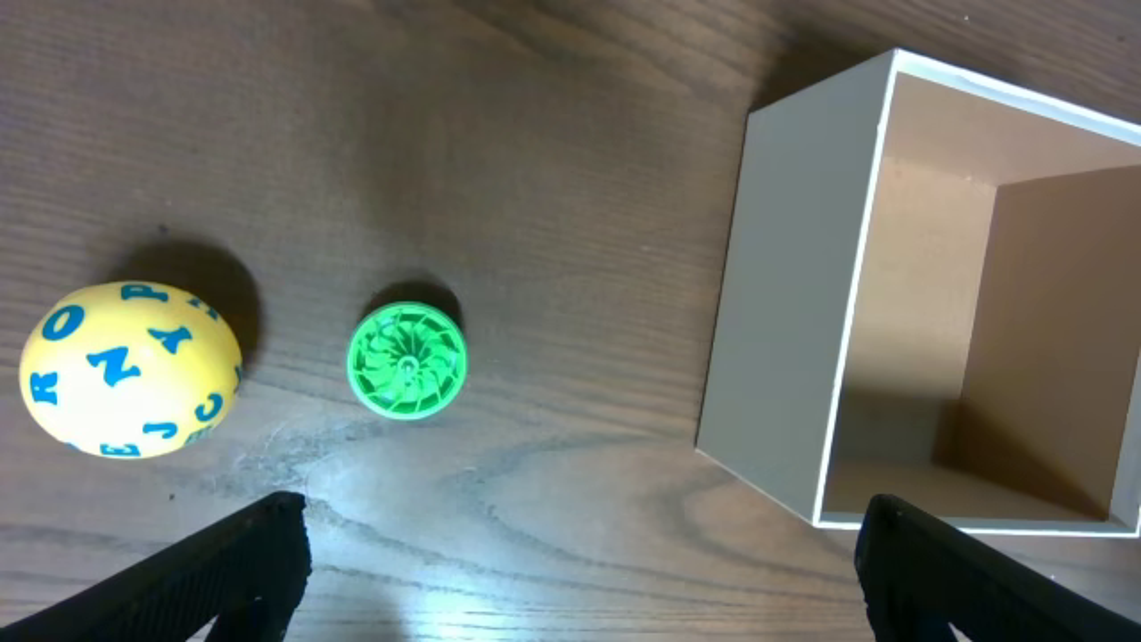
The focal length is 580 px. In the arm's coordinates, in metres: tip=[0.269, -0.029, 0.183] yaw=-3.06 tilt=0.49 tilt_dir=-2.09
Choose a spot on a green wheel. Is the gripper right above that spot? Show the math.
Green wheel: pixel (409, 362)
Going straight down, the gripper lands at: (461, 374)
Gap right in the image ≈ -0.023 m
Gap up in the image ≈ 0.006 m
Image right, in the arm's axes = (cos(yaw), sin(yaw)) = (cos(-3.06), sin(-3.06)) = (-0.997, -0.082)
Image up, in the arm's axes = (-sin(yaw), cos(yaw)) = (0.082, -0.997)
Move = gap right × image right + gap up × image up = -0.023 × (-0.997, -0.082) + 0.006 × (0.082, -0.997) = (0.023, -0.004) m
Goal = tip + move = (0.269, -0.029) + (0.023, -0.004) = (0.292, -0.033) m
Distance to move = √(0.023² + (-0.004)²) = 0.023 m
Lined up (within 0.02 m)? 0.023 ≥ 0.02, so no
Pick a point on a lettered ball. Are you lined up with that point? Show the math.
Lettered ball: pixel (131, 371)
Going straight down, the gripper lands at: (461, 374)
Gap right in the image ≈ -0.113 m
Gap up in the image ≈ 0.010 m
Image right, in the arm's axes = (cos(yaw), sin(yaw)) = (cos(-3.06), sin(-3.06)) = (-0.997, -0.082)
Image up, in the arm's axes = (-sin(yaw), cos(yaw)) = (0.082, -0.997)
Move = gap right × image right + gap up × image up = -0.113 × (-0.997, -0.082) + 0.010 × (0.082, -0.997) = (0.113, -0.001) m
Goal = tip + move = (0.269, -0.029) + (0.113, -0.001) = (0.382, -0.030) m
Distance to move = √(0.113² + (-0.001)²) = 0.113 m
Lined up (within 0.02 m)? 0.113 ≥ 0.02, so no
